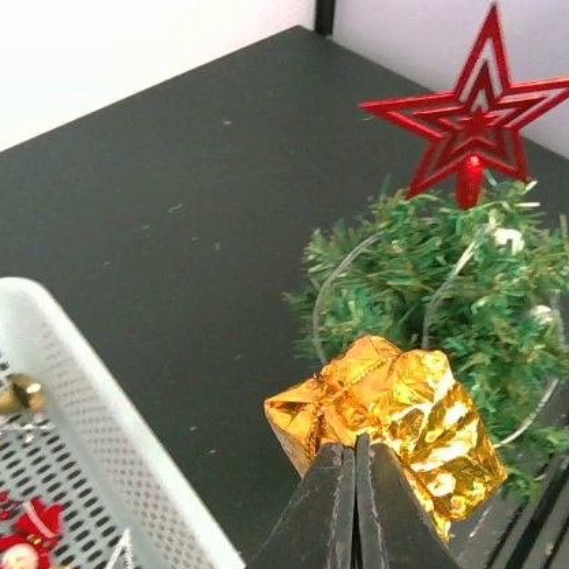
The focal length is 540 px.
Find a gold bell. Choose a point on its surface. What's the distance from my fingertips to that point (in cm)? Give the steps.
Where the fingertips would meet: at (358, 471), depth ≈ 9.6 cm
Gold bell: at (23, 395), depth ≈ 45.0 cm
Forward = object depth - fingertip depth = 45.0 - 9.6 = 35.4 cm
Right of the fingertips ≈ -28.1 cm
Down from the fingertips ≈ 5.9 cm
Distance = √(forward² + right² + down²) = √(35.4² + (-28.1)² + 5.9²) = 45.6 cm
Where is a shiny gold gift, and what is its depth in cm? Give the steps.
Position in the image: (385, 392)
Edges: (336, 360), (448, 527)
Apparent size = √((448 - 336)² + (527 - 360)²) = 201 px
True size ≈ 3.9 cm
Depth = focal length × true size / apparent size = 540 × 3.9 / 201 = 10.5 cm
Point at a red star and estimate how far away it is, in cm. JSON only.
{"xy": [476, 119], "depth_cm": 21.6}
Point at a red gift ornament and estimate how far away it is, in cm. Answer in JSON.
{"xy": [23, 551], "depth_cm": 37.4}
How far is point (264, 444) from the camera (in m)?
0.47
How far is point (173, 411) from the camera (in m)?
0.48
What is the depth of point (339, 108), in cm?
81.8
